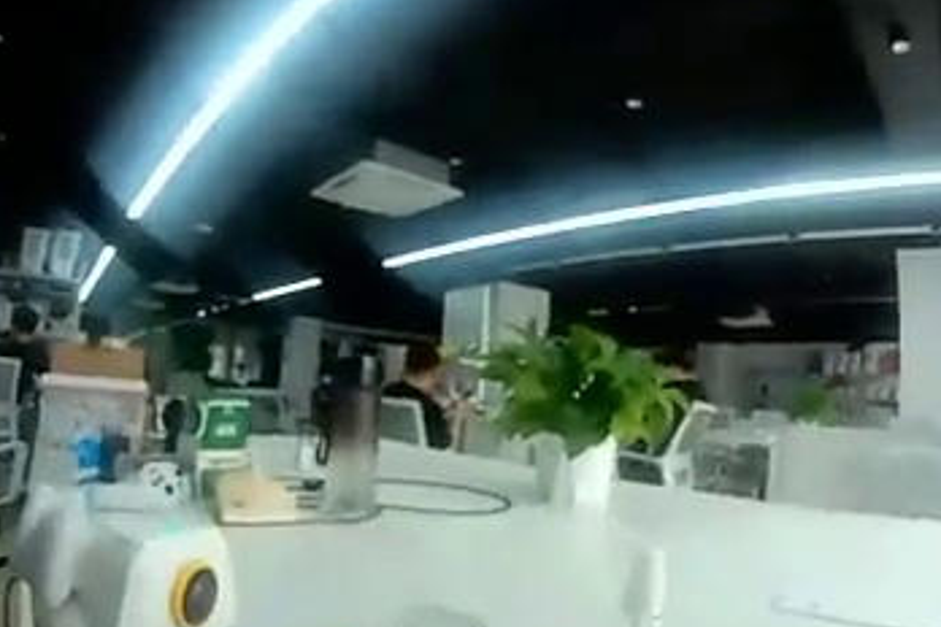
Would you say the green plant is wider than 470 millimetres? -> No.
